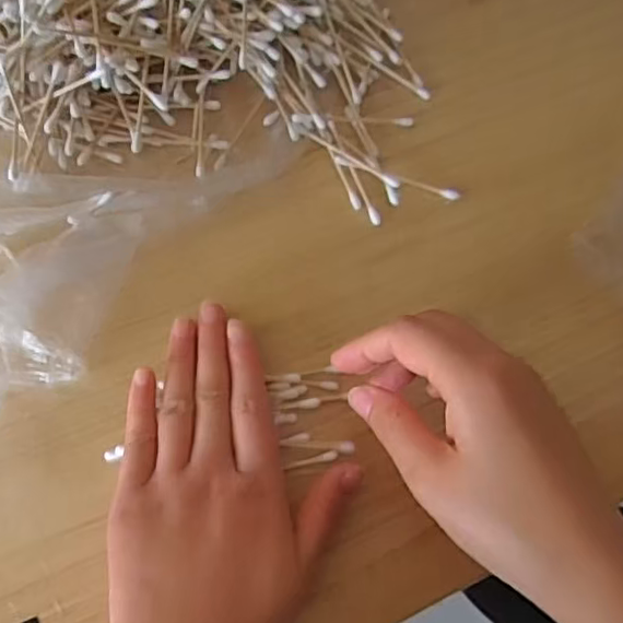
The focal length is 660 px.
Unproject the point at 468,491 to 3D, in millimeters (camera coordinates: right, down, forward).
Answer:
(57, 65, 237)

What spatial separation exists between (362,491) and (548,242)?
6.71 inches

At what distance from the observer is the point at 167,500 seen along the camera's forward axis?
0.289m

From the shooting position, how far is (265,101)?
14.88 inches

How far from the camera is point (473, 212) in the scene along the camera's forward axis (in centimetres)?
36.4

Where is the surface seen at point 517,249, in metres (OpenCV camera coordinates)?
(0.113, -0.034, 0.360)

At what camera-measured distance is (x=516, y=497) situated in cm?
23.0

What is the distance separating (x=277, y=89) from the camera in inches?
14.86

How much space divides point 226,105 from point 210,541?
240 mm

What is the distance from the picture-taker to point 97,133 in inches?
14.48

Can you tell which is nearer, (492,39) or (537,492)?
(537,492)

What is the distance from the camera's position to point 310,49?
0.391 metres

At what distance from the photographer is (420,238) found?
36.1 cm

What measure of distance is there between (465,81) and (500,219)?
0.305ft

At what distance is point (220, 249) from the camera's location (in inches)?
13.86

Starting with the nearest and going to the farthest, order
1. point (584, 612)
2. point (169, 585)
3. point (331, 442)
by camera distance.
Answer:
point (584, 612)
point (169, 585)
point (331, 442)

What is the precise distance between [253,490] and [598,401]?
18.7 cm

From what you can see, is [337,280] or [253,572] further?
[337,280]

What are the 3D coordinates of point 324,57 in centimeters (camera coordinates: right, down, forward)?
(0.7, -15.0, 38.8)

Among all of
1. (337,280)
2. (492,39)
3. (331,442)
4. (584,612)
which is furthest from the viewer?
(492,39)

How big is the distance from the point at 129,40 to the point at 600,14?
0.978 feet

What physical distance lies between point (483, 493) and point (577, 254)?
0.181 m
